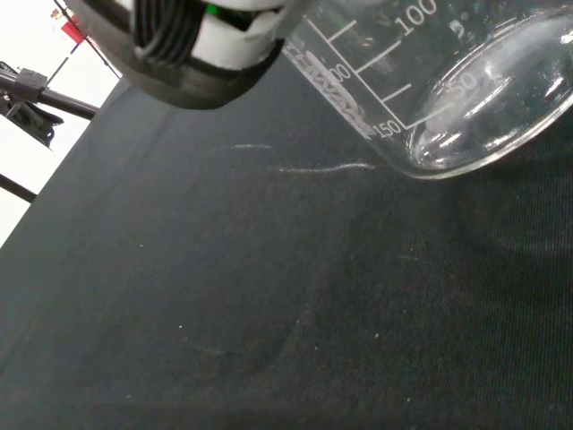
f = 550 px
camera-to-spot at [25, 383] distance - 30 cm
the black cloth at [224, 304] z distance from camera - 21 cm
more distant of the spot at [456, 228] / the spot at [546, 243] - The spot at [456, 228]
lens-to-spot at [298, 396] distance - 15 cm
